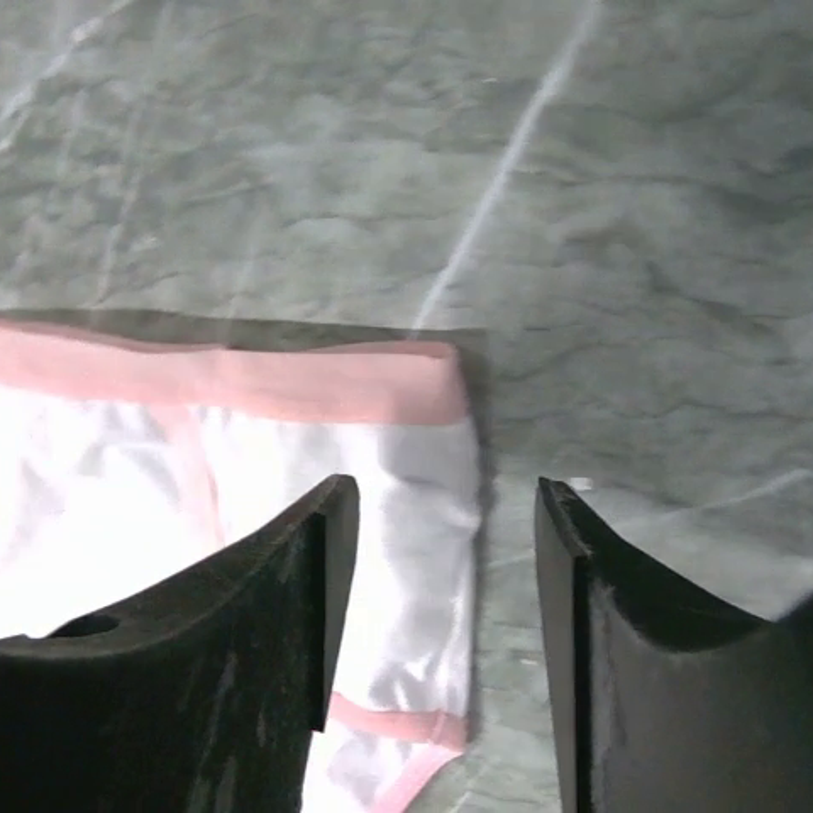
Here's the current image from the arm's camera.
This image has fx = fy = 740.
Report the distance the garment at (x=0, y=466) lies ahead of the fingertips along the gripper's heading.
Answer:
The forward offset of the garment from the gripper's fingertips along the gripper's pointing direction is 4.0 cm.
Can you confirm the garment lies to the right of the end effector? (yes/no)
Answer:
No
